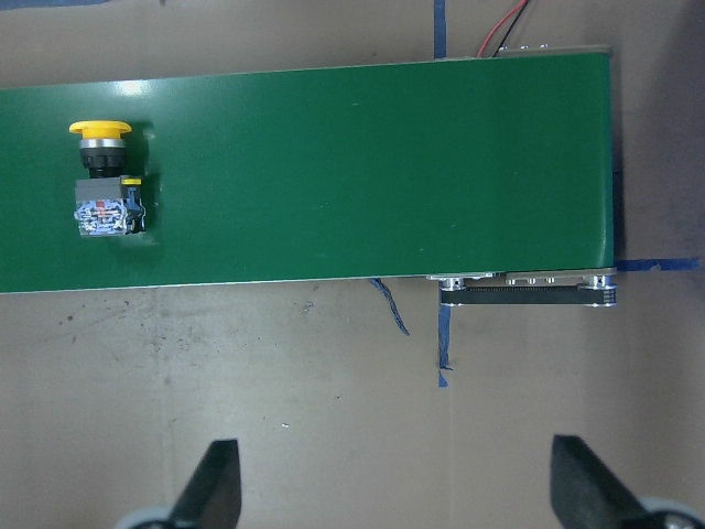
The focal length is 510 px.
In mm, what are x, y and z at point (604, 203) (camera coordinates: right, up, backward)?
(177, 43, -363)

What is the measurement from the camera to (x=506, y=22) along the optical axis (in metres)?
0.424

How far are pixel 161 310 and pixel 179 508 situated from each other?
36.6 cm

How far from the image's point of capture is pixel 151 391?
0.456 m

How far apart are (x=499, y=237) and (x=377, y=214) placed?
0.089 m

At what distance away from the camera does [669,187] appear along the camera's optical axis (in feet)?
1.406

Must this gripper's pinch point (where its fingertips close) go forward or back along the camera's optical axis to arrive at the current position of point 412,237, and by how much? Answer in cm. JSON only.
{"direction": "forward", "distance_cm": 20.8}

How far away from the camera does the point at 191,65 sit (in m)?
0.436

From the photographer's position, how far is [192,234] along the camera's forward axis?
37.5 centimetres

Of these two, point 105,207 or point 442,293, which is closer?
point 105,207

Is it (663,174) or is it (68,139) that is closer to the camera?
(68,139)

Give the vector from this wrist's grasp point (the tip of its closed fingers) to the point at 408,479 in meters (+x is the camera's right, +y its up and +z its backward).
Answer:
(0.035, -0.133, -0.293)

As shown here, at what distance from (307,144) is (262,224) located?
0.216 ft

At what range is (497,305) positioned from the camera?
44.1cm

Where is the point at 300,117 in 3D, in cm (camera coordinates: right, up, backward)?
(-3.9, 10.5, -36.7)

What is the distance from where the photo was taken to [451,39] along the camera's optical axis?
16.80 inches

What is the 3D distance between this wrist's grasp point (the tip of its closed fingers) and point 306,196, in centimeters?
24.0

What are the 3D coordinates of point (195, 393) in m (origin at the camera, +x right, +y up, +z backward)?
(-0.141, -0.115, -0.455)

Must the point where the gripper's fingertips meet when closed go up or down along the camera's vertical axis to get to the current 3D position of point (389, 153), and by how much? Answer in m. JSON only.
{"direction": "up", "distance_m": 0.137}

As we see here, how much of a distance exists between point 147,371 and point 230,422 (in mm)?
87

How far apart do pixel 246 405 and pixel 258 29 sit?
32.4 centimetres

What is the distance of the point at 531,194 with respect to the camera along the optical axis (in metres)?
0.364

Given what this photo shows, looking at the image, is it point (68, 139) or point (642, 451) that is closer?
point (68, 139)

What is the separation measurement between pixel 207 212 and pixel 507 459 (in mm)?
327

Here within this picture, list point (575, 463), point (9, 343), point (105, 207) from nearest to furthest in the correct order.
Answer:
point (575, 463)
point (105, 207)
point (9, 343)

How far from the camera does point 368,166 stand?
367 mm

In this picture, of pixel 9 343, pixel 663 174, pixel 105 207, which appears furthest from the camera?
pixel 9 343
